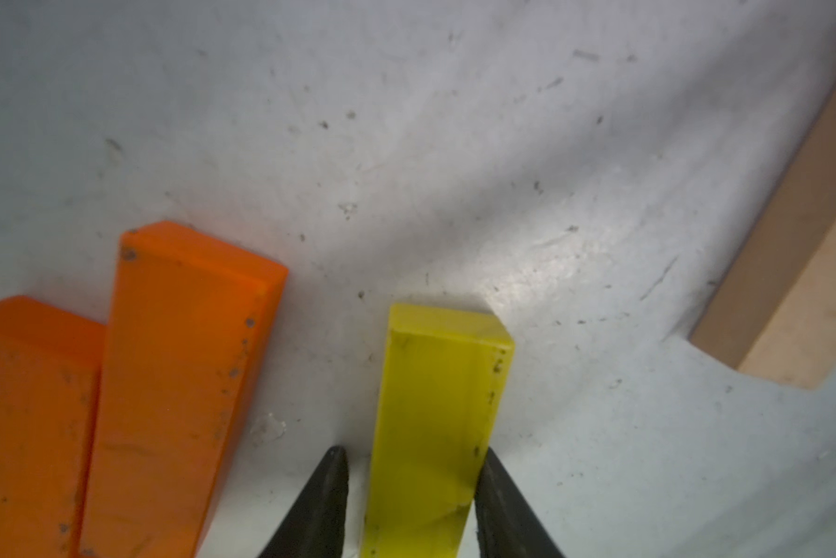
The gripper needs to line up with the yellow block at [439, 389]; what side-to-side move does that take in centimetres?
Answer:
0.8 centimetres right
